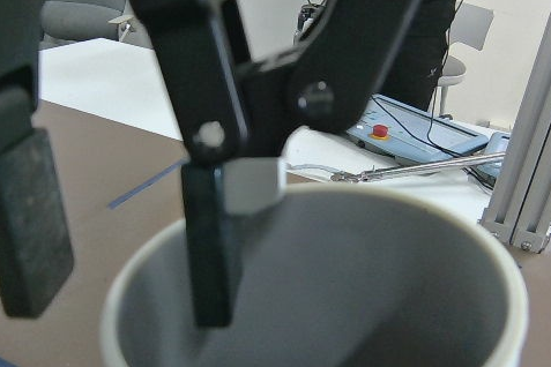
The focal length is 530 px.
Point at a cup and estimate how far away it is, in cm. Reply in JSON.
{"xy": [379, 327], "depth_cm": 15.3}
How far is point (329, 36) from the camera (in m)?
0.127
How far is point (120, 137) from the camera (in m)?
0.744
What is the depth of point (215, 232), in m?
0.144
